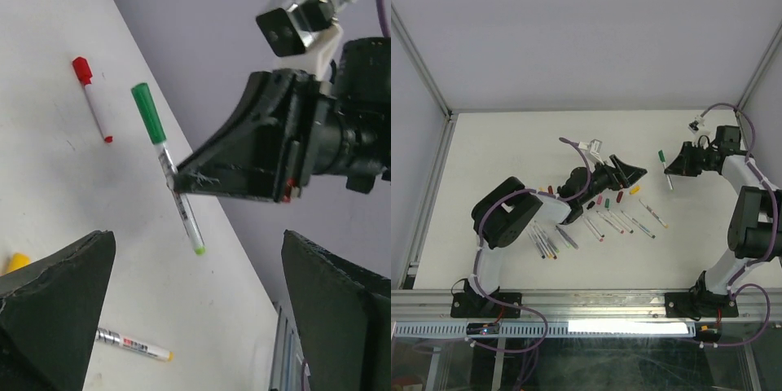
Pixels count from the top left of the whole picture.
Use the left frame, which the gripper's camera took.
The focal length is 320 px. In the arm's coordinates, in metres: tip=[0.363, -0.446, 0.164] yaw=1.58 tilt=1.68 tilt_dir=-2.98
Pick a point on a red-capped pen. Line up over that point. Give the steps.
Red-capped pen: at (91, 98)
Where the gripper would land: (14, 321)
Error right in the picture ≈ -0.041 m (measured in the arm's xy plane; from this camera angle, the point appears right of the landing spot)
Error up in the picture ≈ 0.256 m
Picture right, in the arm's axes = (cos(yaw), sin(yaw)) = (cos(1.58), sin(1.58)) = (-0.009, 1.000)
Picture up, in the arm's axes = (-sin(yaw), cos(yaw)) = (-1.000, -0.009)
Move = error right × picture right + error up × picture up = -0.041 × (-0.009, 1.000) + 0.256 × (-1.000, -0.009) = (-0.256, -0.043) m
Target = tip + move = (0.363, -0.446) + (-0.256, -0.043) = (0.107, -0.489) m
Length of the move = √((-0.256)² + (-0.043)²) = 0.260 m
Lined up before the move (within 0.02 m)? 0.260 ≥ 0.02, so no
